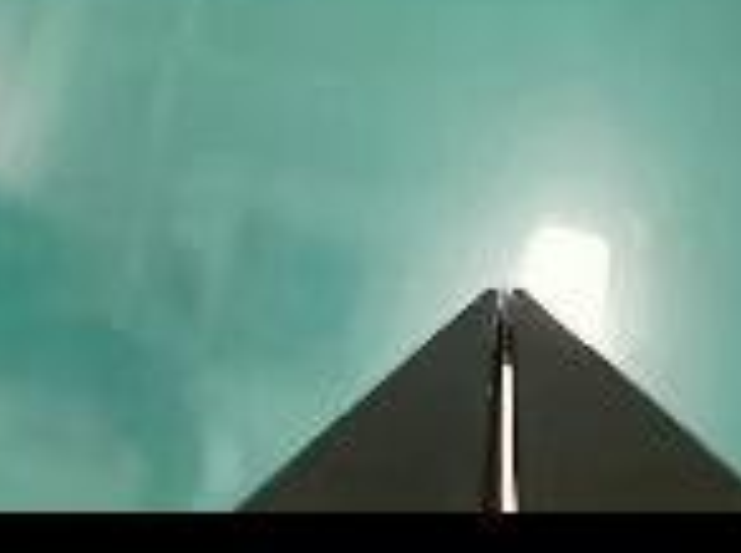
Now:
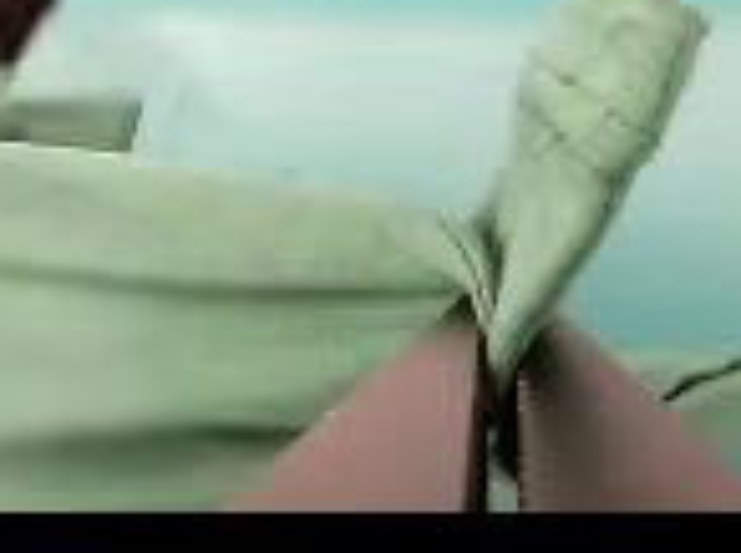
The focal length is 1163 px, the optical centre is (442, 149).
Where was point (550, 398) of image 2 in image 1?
on the gripper
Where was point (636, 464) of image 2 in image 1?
on the gripper
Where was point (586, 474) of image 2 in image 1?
on the gripper
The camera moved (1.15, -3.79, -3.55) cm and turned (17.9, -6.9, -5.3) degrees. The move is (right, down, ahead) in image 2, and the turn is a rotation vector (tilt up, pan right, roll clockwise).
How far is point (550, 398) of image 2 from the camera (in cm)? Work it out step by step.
Same point in image 1: it moves with the camera, so can't triangulate
Depth ≈ 12.9 cm
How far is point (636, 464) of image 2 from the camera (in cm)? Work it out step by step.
Same point in image 1: it moves with the camera, so can't triangulate
Depth ≈ 11.1 cm
